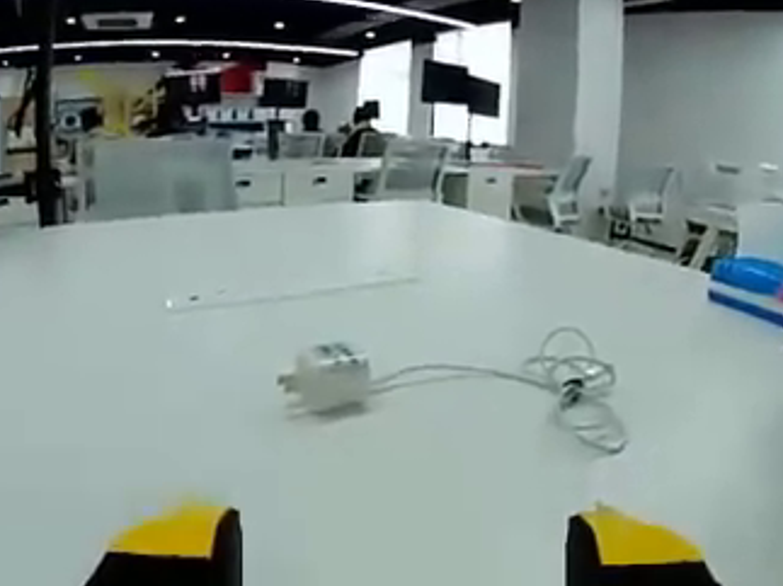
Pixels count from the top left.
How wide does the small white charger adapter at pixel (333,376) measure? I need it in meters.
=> 0.056 m
